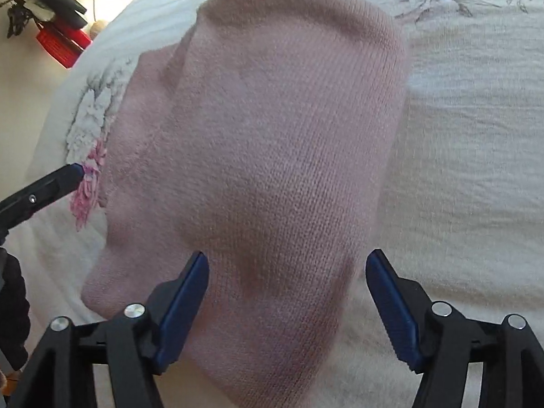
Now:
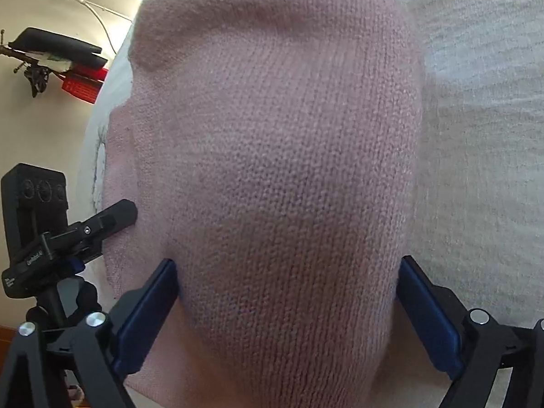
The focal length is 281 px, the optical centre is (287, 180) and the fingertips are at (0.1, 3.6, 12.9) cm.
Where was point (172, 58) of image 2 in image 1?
[250, 22]
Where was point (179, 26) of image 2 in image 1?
[270, 2]
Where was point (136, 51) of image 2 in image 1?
[214, 7]
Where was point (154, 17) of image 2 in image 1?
out of view
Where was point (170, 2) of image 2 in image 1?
out of view
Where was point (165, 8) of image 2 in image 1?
out of view
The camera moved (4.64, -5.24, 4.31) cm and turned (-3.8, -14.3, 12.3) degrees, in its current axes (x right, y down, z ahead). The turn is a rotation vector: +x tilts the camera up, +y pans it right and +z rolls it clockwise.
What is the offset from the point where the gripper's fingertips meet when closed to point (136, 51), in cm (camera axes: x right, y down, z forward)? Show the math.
In image 1: (214, 7)
Lens distortion: large, but it mostly cancels out here
Without the rotation = (214, 7) rotated by (3.8, 14.3, -12.3) degrees = (247, 2)
Disparity in x = 247 - 136 = 111 px
Pixels from centre = 247 - 287 = -40 px
Depth = (focal length * move right - pixels from centre * move ahead) / disparity = (281 * 4.64 - (-40) * 4.31) / 111 = (1303.84 - (-172.4)) / 111 = 1476.24 / 111 = 13.3 cm
Right of the camera ~ -8.8 cm
Down from the camera ~ -7.5 cm
From the fingertips = (right, down, depth) - fingertips = (-8.8, -7.5, 13.3) - (0.1, 3.6, 12.9) = (-8.9, -11.1, 0.4) cm
Between the fingers? no
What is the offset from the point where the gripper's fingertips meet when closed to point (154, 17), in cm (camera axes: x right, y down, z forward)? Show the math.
In image 1: out of view, so can't triangulate
Estimated depth ~ 12.3 cm
Right of the camera ~ -7.3 cm
Down from the camera ~ -9.0 cm
From the fingertips = (right, down, depth) - fingertips = (-7.3, -9.0, 12.3) - (0.1, 3.6, 12.9) = (-7.4, -12.6, -0.6) cm
Between the fingers? no
